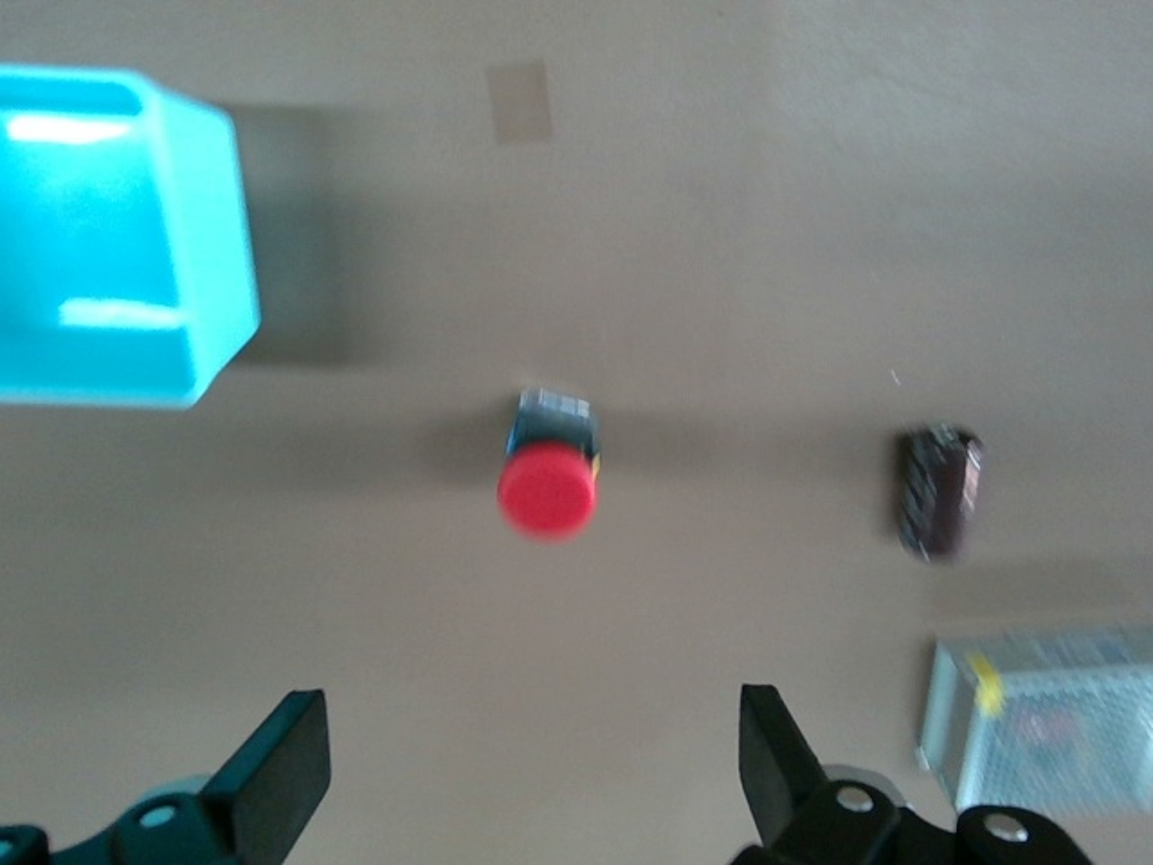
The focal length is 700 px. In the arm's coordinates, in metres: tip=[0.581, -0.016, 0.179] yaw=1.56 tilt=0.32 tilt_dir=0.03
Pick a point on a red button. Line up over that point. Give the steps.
Red button: pixel (546, 491)
Going straight down, the gripper lands at: (549, 488)
Gap right in the image ≈ -0.001 m
Gap up in the image ≈ -0.001 m
Image right, in the arm's axes = (cos(yaw), sin(yaw)) = (cos(1.56), sin(1.56)) = (0.011, 1.000)
Image up, in the arm's axes = (-sin(yaw), cos(yaw)) = (-1.000, 0.011)
Move = gap right · image right + gap up · image up = -0.001 · (0.011, 1.000) + (-0.001) · (-1.000, 0.011) = (0.001, -0.001) m
Goal = tip + move = (0.581, -0.016) + (0.001, -0.001) = (0.582, -0.017) m
Distance to move = √(0.001² + (-0.001)²) = 0.001 m
Lined up already (within 0.02 m)? 0.001 < 0.02, so yes
